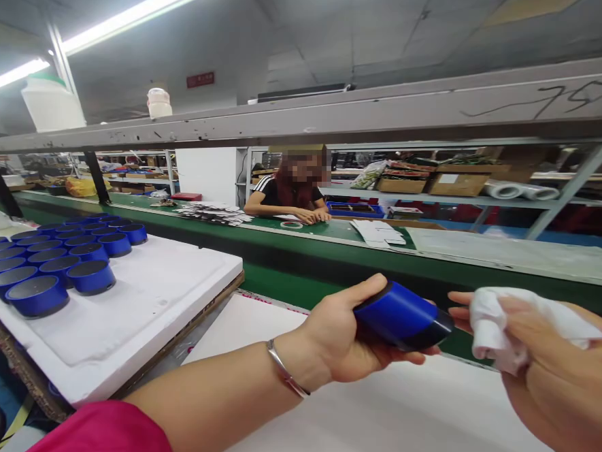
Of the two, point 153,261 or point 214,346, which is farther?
point 153,261

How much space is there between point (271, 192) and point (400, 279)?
751 mm

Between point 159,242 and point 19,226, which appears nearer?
point 159,242

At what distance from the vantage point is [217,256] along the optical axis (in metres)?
0.42

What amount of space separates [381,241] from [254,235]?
438 mm

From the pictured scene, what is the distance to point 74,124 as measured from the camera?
0.49 m

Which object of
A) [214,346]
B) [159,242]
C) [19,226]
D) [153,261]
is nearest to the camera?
[214,346]

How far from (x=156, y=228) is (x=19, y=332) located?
62.0 cm

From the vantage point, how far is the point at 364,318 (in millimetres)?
223

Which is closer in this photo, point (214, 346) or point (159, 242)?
point (214, 346)

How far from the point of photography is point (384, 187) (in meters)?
2.05

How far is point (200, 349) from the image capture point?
303 mm

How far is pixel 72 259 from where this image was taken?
0.838ft

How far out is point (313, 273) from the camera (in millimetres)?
673

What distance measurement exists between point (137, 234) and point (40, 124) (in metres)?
0.64

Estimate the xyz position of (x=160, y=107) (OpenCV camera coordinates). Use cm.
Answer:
(-44.5, -52.6, 59.7)

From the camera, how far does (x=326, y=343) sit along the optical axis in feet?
0.67

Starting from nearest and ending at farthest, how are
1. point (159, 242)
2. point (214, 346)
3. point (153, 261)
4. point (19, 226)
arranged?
point (214, 346) → point (153, 261) → point (159, 242) → point (19, 226)

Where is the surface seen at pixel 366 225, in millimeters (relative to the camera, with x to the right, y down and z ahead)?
(248, -3, 1053)

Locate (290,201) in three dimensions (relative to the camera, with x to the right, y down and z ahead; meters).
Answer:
(-0.062, -0.177, 1.215)

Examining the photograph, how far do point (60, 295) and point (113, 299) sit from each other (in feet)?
0.23

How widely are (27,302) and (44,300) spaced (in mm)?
18

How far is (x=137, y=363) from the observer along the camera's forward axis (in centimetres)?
19.8
